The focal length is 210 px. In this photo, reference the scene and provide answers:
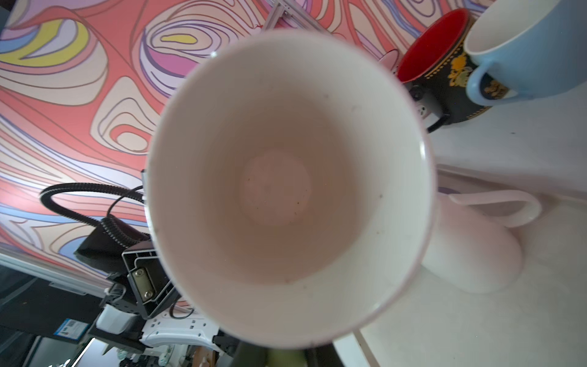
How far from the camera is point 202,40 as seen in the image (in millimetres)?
633

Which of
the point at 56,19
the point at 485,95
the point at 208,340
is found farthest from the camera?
the point at 56,19

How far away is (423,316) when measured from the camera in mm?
252

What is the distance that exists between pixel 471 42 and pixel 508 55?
2.01 inches

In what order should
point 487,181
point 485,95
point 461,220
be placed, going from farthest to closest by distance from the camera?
point 485,95
point 487,181
point 461,220

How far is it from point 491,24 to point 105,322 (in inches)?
28.08

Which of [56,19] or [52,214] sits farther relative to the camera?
[52,214]

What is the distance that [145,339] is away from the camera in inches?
17.09

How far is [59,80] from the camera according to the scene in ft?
1.87

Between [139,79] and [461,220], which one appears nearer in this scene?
[461,220]

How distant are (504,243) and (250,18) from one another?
776 millimetres

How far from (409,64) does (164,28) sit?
2.181 feet

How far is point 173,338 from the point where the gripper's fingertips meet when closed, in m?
0.48

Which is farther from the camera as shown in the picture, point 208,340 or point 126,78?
point 126,78

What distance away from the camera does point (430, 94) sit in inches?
12.09

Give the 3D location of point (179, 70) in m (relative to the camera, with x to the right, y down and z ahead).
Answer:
(-0.313, -0.324, 0.631)

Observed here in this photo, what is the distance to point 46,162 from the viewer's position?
59.3cm

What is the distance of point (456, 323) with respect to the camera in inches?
8.78

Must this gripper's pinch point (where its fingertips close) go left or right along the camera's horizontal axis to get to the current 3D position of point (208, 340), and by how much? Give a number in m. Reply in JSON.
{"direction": "left", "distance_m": 0.147}

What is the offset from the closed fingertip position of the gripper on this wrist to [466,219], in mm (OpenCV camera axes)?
(171, -19, 94)

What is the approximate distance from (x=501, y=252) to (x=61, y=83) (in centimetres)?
96.2

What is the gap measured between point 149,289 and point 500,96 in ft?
1.60

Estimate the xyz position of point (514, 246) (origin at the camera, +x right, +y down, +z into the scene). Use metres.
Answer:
(0.227, 0.057, 0.200)

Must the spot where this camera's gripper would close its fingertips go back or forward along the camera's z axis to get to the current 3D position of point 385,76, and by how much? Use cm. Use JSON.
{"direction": "back", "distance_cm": 4.2}

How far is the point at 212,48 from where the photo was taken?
642mm

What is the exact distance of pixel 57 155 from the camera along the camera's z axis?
1.956 feet

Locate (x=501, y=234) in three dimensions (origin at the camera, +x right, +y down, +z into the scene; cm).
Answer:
(21.2, 4.6, 19.7)
